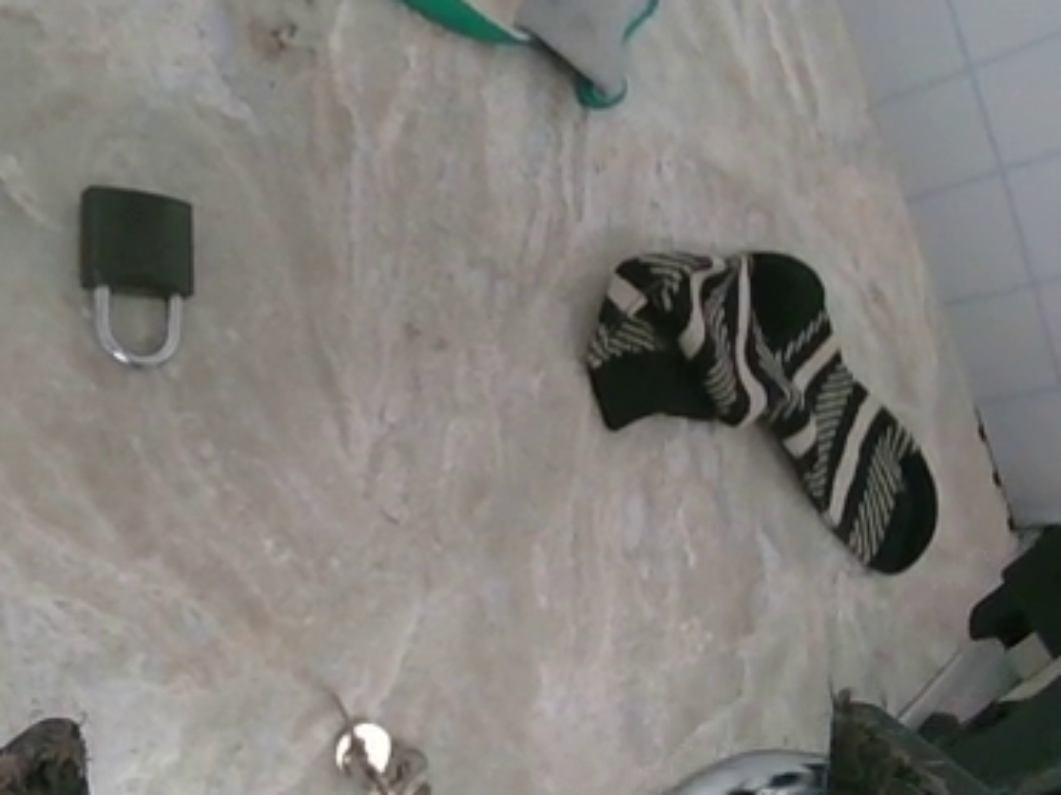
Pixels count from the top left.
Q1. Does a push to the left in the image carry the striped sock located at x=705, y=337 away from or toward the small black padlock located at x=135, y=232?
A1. toward

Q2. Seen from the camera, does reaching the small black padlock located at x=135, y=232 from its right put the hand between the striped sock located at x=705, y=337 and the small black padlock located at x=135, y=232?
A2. yes

